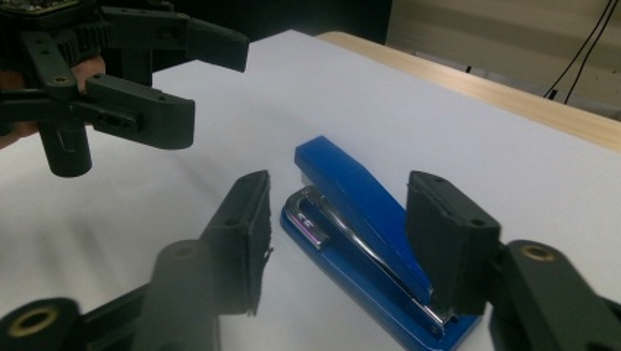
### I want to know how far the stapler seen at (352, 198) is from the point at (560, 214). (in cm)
16.4 cm.

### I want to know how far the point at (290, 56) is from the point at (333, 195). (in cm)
33.7 cm.

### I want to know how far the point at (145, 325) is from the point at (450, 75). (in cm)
47.6 cm.

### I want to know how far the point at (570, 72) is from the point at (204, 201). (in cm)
136.9 cm.

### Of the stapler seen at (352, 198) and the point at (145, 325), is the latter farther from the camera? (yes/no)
No.

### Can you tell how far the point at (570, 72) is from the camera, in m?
1.108 m.

